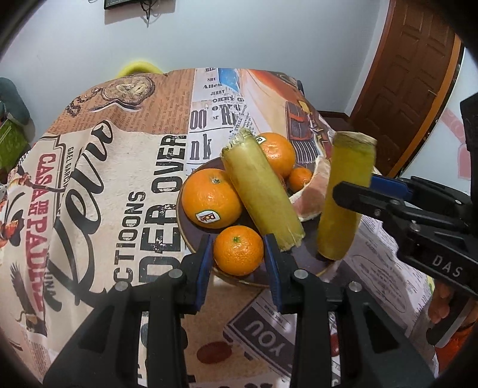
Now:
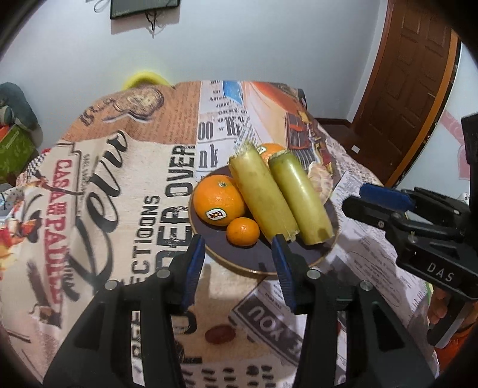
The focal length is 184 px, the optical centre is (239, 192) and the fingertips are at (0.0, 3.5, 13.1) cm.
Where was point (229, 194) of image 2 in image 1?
[222, 191]
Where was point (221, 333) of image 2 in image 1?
[215, 351]
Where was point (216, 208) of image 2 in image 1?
[207, 208]
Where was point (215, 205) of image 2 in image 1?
[207, 204]
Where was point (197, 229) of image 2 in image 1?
[186, 232]
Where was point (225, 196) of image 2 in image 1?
[218, 195]
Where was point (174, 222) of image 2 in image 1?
[161, 223]
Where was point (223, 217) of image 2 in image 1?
[216, 218]
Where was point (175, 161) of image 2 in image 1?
[164, 152]
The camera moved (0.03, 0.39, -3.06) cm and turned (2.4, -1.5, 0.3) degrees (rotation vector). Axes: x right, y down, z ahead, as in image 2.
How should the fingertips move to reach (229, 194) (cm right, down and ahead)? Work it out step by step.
In image 1: (222, 191)
Lens distortion: small
With the camera's turn undone = (222, 191) rotated by (-2.4, 1.5, -0.3) degrees = (227, 199)
Disparity in y = 199 - 194 = 5 px, too small to triangulate
Estimated depth ~ 19.5 cm
Right of the camera = (x - centre x) * depth / focal length = (229 - 239) * 19.5 / 184 = -1.1 cm
Down from the camera = (y - centre y) * depth / focal length = (194 - 192) * 19.5 / 184 = 0.2 cm
Offset = (right, down, depth) - fingertips = (-1.1, 0.2, 19.5) - (0.0, 3.5, 13.1) = (-1.1, -3.3, 6.4) cm
Is that point where the fingertips would close? no
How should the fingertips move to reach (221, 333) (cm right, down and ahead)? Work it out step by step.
In image 1: (215, 351)
Lens distortion: too large to triangulate
Estimated depth ~ 13.5 cm
Right of the camera ~ -1.7 cm
Down from the camera ~ 13.4 cm
Offset = (right, down, depth) - fingertips = (-1.7, 13.4, 13.5) - (0.0, 3.5, 13.1) = (-1.7, 9.9, 0.4) cm
Is that point where the fingertips would close? no
